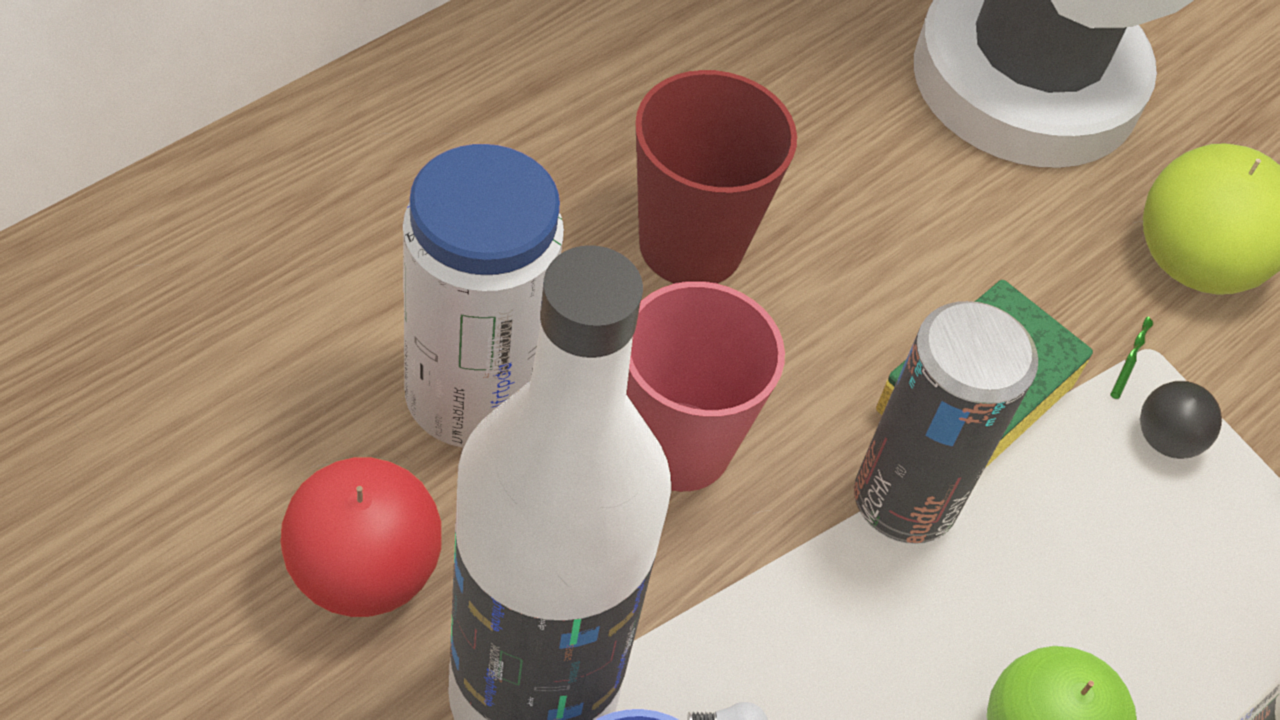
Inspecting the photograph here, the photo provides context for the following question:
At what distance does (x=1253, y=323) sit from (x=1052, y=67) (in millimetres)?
179

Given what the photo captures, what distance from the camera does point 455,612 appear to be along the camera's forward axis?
2.152 ft

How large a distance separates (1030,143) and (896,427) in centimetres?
26.7

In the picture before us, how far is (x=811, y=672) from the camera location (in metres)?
0.765

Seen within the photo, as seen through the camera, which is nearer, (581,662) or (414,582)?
(581,662)

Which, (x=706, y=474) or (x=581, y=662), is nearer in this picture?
(x=581, y=662)

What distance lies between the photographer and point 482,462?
0.572 metres

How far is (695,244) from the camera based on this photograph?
84.5 centimetres

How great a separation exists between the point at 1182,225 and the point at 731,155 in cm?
24.0

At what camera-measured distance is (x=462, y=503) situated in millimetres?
582

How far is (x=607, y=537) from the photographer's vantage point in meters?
0.568

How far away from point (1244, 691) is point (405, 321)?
1.409 ft

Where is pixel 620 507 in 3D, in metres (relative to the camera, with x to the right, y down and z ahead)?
(-0.007, 0.050, 0.565)

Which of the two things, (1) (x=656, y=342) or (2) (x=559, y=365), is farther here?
(1) (x=656, y=342)

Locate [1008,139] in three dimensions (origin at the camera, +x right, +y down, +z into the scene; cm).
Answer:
(20.9, -12.5, 94.4)

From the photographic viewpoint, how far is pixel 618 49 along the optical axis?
977 mm

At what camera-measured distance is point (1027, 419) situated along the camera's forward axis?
0.832m
